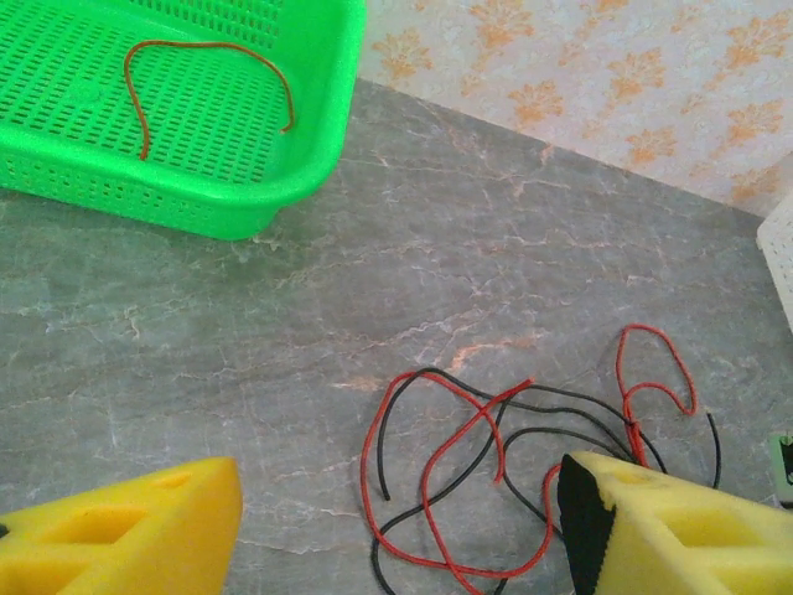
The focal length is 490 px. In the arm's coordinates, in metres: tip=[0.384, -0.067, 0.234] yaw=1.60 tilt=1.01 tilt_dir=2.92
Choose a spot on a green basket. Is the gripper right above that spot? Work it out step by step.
Green basket: at (221, 170)
Going straight down, the gripper lands at: (262, 542)
Error right in the image ≈ -0.064 m
Error up in the image ≈ 0.255 m
Image right, in the arm's axes = (cos(yaw), sin(yaw)) = (cos(1.60), sin(1.60)) = (-0.029, 1.000)
Image up, in the arm's axes = (-sin(yaw), cos(yaw)) = (-1.000, -0.029)
Move = error right × image right + error up × image up = -0.064 × (-0.029, 1.000) + 0.255 × (-1.000, -0.029) = (-0.253, -0.071) m
Goal = tip + move = (0.384, -0.067) + (-0.253, -0.071) = (0.131, -0.138) m
Length of the move = √((-0.253)² + (-0.071)²) = 0.263 m
Lined up (within 0.02 m)? 0.263 ≥ 0.02, so no
